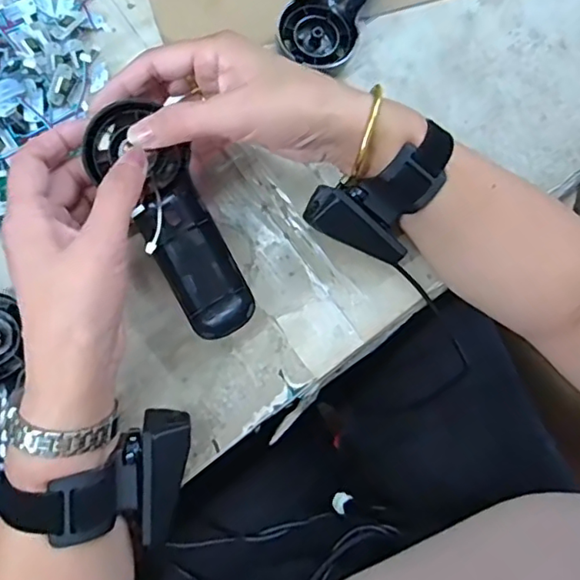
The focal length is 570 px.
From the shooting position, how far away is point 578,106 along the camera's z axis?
436mm

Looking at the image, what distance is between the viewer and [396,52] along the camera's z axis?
0.43m

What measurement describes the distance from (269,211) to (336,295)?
0.08 m

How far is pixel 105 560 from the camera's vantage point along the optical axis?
34.1 cm

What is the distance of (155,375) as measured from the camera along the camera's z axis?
1.318ft

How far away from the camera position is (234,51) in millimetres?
314

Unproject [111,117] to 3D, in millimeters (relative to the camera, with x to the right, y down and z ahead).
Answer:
(-106, -104, 330)

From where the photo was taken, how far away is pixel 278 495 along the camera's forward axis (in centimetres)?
56.0

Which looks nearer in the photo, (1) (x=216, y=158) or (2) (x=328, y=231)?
(2) (x=328, y=231)

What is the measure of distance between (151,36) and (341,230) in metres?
0.22

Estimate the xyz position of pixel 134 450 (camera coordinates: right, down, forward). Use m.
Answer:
(-0.089, 0.089, 0.351)

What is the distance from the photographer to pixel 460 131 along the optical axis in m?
0.43

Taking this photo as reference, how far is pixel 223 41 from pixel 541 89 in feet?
0.88

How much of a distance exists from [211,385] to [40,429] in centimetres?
12.2

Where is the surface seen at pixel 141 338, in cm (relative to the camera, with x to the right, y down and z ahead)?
(-10.1, 3.0, 40.5)

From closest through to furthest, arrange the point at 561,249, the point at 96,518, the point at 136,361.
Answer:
the point at 96,518, the point at 561,249, the point at 136,361

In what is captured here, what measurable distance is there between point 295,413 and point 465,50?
1.007 ft

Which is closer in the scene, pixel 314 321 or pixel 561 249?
pixel 561 249

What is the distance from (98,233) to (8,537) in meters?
0.16

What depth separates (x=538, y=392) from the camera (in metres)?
0.55

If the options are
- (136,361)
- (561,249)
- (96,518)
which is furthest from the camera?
(136,361)

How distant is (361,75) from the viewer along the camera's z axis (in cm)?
42.7

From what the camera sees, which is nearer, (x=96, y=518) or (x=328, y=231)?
(x=96, y=518)
